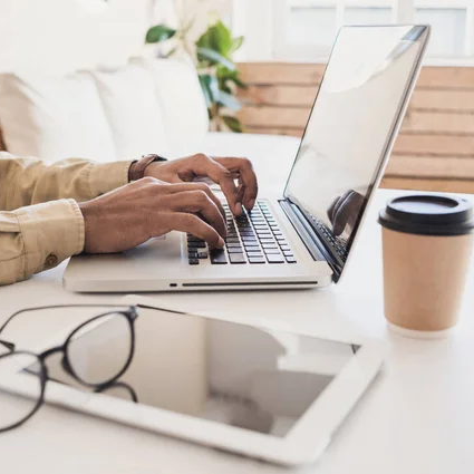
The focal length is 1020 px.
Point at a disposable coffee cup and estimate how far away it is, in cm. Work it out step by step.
Pixel: (425, 261)
Edges: (418, 336), (432, 194)
Apparent size = sqrt((432 - 418)^2 + (336 - 194)^2) = 143 px
Real size ≈ 9.1 cm
Depth = focal length * real size / apparent size = 1020 * 9.1 / 143 = 64.9 cm
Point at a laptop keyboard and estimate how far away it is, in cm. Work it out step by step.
Pixel: (245, 241)
Edges: (189, 250), (282, 235)
Apparent size = sqrt((282 - 189)^2 + (250 - 235)^2) = 94 px
Real size ≈ 7.7 cm
Depth = focal length * real size / apparent size = 1020 * 7.7 / 94 = 83.6 cm
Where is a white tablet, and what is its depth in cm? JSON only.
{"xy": [212, 381], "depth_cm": 57.9}
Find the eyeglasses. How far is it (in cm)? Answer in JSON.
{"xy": [35, 365], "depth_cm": 59.0}
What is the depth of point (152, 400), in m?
0.56
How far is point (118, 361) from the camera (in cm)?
59.8
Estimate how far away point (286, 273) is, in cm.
74.4
